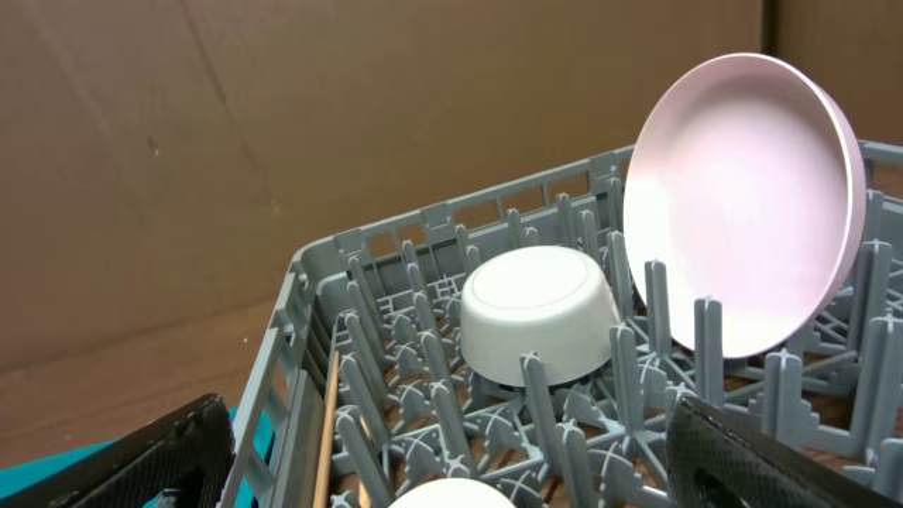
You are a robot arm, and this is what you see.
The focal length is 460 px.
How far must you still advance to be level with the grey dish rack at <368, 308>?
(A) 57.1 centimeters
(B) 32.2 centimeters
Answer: B
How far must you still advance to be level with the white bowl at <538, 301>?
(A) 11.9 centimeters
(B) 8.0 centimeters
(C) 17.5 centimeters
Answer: C
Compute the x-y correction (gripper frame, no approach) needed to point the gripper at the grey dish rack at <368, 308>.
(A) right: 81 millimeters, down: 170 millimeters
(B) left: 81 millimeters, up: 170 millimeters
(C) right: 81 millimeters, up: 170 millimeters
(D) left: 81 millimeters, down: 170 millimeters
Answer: D
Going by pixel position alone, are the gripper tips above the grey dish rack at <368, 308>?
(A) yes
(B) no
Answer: B
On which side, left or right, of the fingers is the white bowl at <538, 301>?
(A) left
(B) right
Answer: B
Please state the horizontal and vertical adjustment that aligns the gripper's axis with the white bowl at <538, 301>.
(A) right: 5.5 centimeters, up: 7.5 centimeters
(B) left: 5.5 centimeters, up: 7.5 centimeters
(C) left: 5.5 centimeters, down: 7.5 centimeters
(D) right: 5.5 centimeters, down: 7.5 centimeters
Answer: D
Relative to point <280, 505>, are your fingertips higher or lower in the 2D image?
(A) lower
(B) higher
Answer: B
